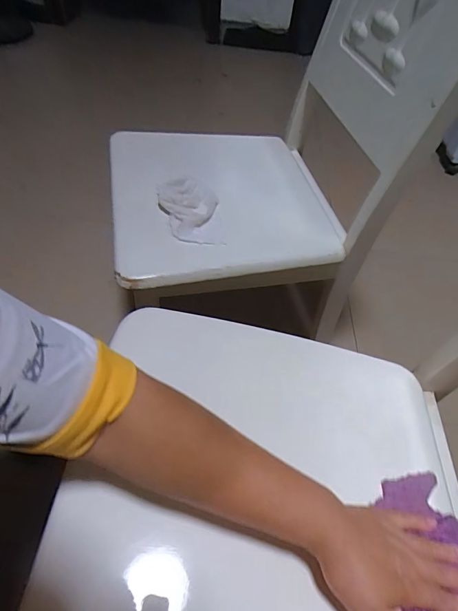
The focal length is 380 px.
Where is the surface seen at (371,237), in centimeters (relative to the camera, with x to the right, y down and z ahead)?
(23.5, -11.3, 63.4)

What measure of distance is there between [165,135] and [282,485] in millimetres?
761

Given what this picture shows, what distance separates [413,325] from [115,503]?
1.092 meters

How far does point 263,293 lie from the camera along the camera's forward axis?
44.62 inches

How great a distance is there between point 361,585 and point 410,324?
1027 mm

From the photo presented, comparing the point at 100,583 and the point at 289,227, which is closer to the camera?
the point at 100,583

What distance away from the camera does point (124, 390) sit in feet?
0.953

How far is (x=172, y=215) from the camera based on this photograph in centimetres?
65.6

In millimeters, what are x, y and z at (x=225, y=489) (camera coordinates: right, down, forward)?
(-2, 148, 308)

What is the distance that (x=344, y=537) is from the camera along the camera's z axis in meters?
0.319

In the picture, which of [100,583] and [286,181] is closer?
[100,583]

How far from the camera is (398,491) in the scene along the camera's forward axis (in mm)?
404

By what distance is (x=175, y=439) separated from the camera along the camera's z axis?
30.0 centimetres

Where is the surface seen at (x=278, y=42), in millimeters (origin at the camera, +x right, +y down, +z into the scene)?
(288, -1522, 2215)

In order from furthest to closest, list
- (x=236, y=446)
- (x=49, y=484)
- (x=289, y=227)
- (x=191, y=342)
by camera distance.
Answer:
(x=49, y=484), (x=289, y=227), (x=191, y=342), (x=236, y=446)

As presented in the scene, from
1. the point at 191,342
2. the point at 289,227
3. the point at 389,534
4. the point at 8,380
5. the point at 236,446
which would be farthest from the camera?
the point at 289,227

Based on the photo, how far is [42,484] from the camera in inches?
31.64

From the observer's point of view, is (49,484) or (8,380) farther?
(49,484)

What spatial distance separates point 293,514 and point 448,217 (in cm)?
190.8

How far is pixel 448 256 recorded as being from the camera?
4.336 feet

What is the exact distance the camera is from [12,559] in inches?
28.05

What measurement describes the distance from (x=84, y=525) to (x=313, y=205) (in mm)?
589

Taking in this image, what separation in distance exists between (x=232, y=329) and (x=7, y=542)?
626 millimetres
